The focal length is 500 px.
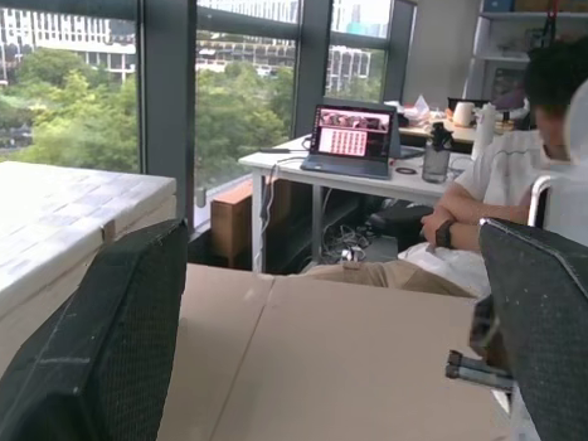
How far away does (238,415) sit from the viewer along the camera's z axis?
17.12 inches

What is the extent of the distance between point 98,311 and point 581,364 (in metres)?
0.066

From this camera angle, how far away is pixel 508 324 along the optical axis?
3.65 inches

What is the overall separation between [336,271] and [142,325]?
115.8cm

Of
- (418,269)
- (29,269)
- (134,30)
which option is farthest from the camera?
(134,30)

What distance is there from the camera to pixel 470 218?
3.925 feet

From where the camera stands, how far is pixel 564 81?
3.384ft

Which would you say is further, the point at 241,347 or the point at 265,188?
the point at 265,188

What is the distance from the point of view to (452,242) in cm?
118.6

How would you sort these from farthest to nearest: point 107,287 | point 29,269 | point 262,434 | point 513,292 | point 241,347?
point 241,347 → point 262,434 → point 29,269 → point 513,292 → point 107,287

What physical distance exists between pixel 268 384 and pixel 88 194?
244 millimetres

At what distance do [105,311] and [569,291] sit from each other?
65 mm

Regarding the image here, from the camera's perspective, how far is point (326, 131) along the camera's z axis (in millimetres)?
1961

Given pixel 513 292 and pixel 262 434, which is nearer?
pixel 513 292

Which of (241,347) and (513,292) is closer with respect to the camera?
(513,292)

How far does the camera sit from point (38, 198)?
1.416 ft

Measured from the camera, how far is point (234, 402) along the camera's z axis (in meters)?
0.448

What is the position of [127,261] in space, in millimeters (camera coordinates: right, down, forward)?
(-24, 6, 73)

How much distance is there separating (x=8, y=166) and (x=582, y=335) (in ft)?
1.804

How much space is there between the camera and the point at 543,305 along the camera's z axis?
3.09 inches

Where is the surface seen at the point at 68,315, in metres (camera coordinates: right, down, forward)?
(-0.030, 0.013, 0.066)

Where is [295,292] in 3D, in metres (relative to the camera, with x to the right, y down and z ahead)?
(0.002, 0.094, 0.652)

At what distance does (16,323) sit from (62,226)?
0.346 feet
